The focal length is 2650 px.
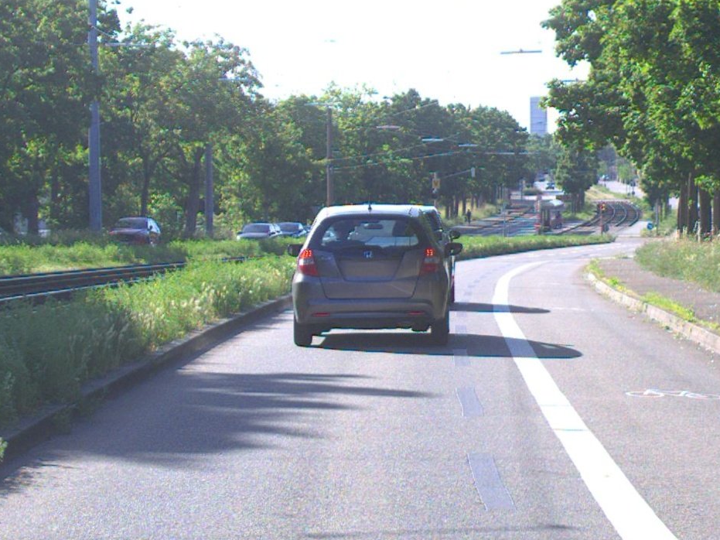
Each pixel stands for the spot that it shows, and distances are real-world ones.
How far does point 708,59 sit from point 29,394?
114ft

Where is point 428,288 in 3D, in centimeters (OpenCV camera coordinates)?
(70, 18, 2744)

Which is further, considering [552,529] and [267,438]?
[267,438]

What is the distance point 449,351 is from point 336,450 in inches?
413

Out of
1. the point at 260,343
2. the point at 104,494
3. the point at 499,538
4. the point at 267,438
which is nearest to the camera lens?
the point at 499,538

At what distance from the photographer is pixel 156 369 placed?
2213cm

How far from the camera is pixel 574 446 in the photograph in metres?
16.4

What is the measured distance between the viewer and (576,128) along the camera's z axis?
71.4m

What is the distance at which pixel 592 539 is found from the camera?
39.0ft

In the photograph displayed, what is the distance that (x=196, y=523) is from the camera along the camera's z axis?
1246 centimetres

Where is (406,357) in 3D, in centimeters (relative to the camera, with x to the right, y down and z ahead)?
(45, 84, 2585)

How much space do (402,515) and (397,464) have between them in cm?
244

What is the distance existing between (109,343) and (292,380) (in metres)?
2.38

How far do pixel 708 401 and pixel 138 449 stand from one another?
605 cm

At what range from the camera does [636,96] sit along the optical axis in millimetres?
69794

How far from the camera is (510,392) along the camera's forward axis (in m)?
20.9

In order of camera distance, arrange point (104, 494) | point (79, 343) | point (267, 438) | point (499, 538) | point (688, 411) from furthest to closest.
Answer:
point (688, 411) → point (79, 343) → point (267, 438) → point (104, 494) → point (499, 538)

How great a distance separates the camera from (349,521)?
493 inches

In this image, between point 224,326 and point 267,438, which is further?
point 224,326

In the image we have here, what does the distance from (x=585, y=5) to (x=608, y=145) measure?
3.81m

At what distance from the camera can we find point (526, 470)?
588 inches

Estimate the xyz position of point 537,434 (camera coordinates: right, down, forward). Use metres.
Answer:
(1.15, 1.06, 17.24)

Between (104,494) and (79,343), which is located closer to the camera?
(104,494)
